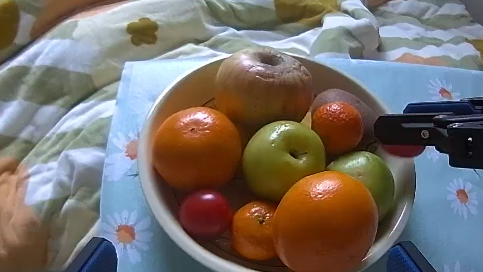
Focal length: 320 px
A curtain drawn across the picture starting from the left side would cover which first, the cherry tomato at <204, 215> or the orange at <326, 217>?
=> The cherry tomato.
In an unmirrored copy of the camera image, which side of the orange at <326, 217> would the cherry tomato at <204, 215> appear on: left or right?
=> Left.
